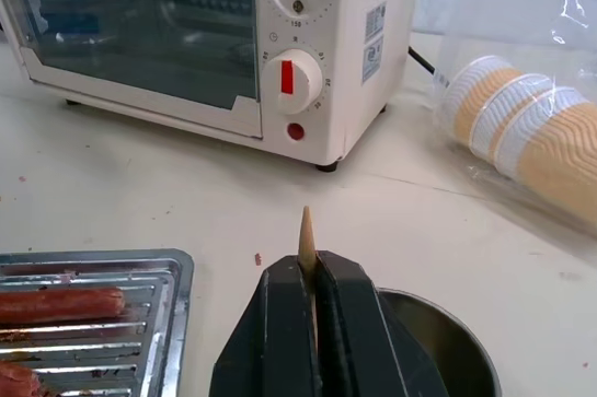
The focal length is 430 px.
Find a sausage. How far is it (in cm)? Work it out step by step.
Pixel: (88, 303)
Opposite edges: (33, 291), (34, 322)
Apparent size = sqrt((34 - 33)^2 + (322 - 291)^2) = 31 px
True size ≈ 1.6 cm
Depth = focal length * true size / apparent size = 430 * 1.6 / 31 = 22.2 cm
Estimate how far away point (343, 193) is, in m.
0.334
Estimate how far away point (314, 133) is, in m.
0.303
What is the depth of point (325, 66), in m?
0.274
